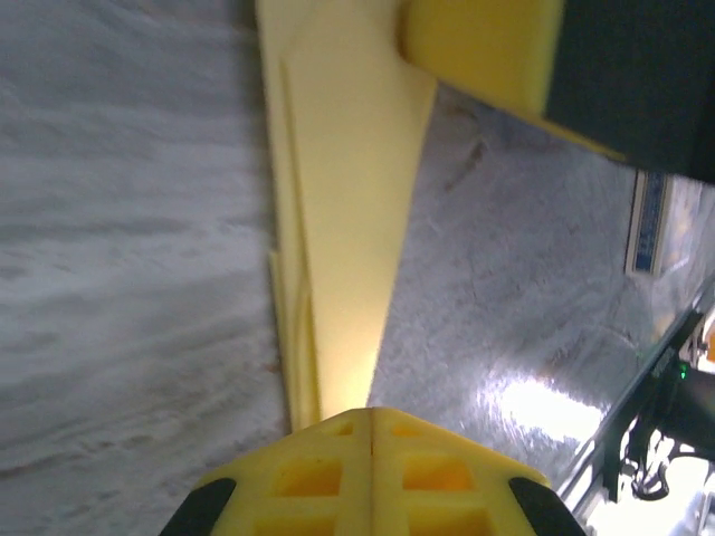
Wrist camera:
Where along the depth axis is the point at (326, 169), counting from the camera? That's 10.3 cm.
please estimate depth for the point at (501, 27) Depth: 8.9 cm.
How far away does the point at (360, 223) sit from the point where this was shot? The depth is 11.3 cm.
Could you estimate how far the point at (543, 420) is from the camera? The camera is 22.0 cm from the point at (543, 420).
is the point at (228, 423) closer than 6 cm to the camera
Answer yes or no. No.
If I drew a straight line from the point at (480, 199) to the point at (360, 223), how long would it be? That's roughly 5.5 cm.
